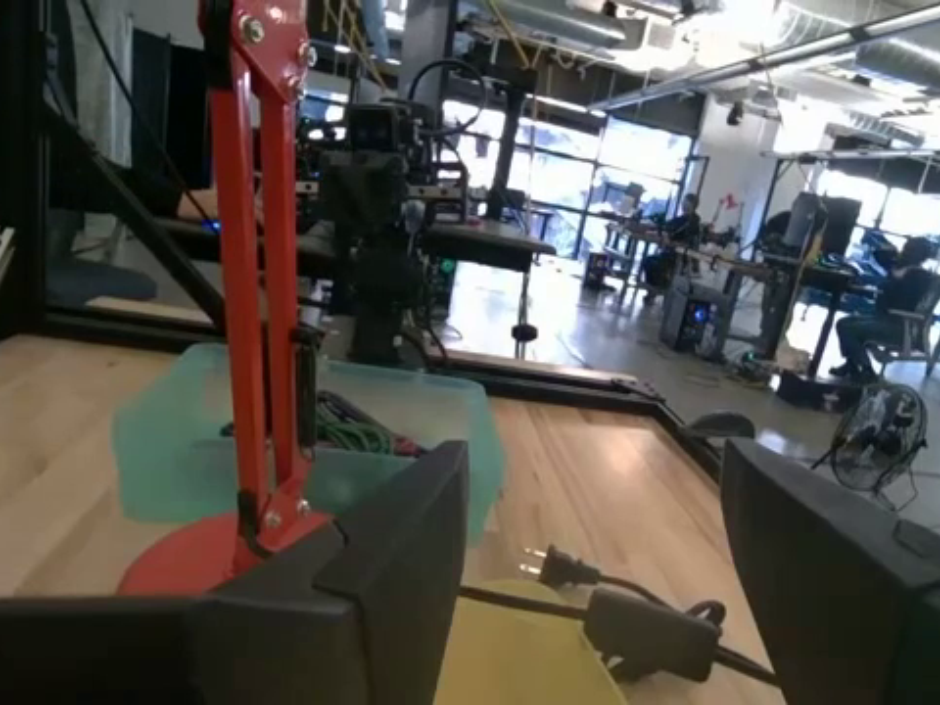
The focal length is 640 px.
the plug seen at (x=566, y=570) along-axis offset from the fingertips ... 252 mm
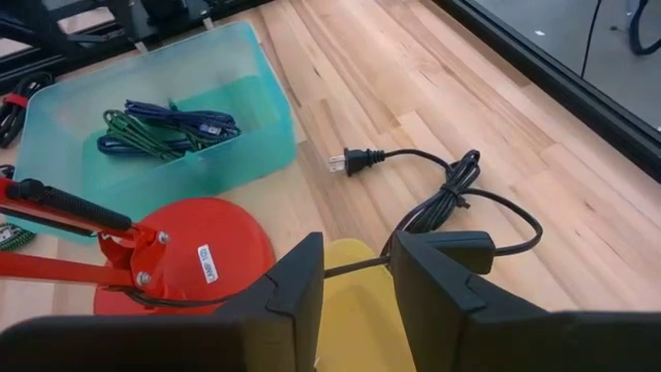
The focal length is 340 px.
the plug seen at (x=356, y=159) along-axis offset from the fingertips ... 207 mm
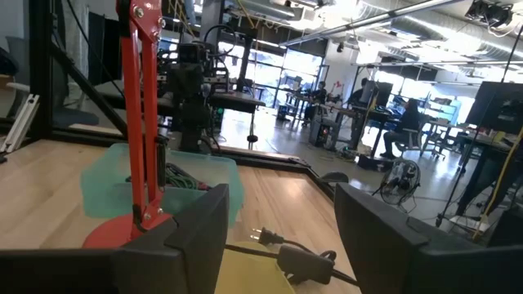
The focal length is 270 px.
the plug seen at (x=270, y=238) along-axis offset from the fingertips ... 252 mm
